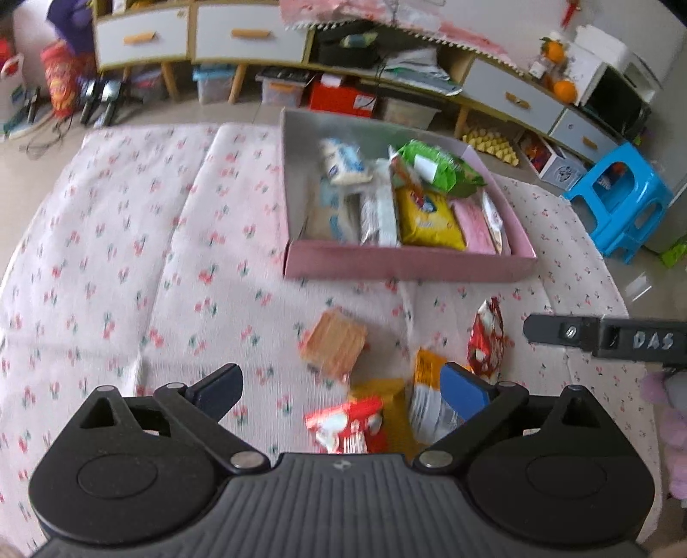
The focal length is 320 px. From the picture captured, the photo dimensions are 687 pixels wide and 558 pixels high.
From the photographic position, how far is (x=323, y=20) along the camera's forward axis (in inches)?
27.45

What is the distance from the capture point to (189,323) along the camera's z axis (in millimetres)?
211

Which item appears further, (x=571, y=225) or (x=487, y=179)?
(x=571, y=225)

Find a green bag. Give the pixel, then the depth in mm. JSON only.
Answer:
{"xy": [437, 166], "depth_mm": 301}

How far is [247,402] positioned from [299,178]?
217mm

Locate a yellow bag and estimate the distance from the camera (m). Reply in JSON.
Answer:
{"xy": [430, 223], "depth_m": 0.283}

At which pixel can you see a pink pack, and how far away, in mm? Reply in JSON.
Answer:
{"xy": [471, 227], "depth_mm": 297}

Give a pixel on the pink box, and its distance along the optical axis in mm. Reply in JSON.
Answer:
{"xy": [408, 261], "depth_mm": 248}

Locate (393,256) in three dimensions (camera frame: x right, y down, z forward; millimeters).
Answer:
(40, -27, 238)

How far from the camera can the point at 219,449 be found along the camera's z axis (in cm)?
6.2

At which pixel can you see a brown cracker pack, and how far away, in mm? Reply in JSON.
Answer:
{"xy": [332, 342], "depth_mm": 208}

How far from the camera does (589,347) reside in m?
0.124

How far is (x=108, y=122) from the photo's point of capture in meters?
0.768

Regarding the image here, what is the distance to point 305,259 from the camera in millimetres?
225

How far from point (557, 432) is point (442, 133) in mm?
1310

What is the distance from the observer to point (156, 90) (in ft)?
2.797

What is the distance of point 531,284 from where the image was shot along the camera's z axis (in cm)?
32.1

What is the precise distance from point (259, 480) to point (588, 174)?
1.603 m

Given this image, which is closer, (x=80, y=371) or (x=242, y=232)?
(x=80, y=371)

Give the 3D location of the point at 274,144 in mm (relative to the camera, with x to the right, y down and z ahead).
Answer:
(-77, -171, 339)

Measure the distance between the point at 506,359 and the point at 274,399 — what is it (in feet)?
0.668

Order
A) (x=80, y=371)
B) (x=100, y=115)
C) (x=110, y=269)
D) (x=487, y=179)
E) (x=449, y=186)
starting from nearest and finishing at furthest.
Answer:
1. (x=80, y=371)
2. (x=110, y=269)
3. (x=449, y=186)
4. (x=487, y=179)
5. (x=100, y=115)

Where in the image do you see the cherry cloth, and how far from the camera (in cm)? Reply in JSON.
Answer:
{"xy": [129, 236], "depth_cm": 23.5}
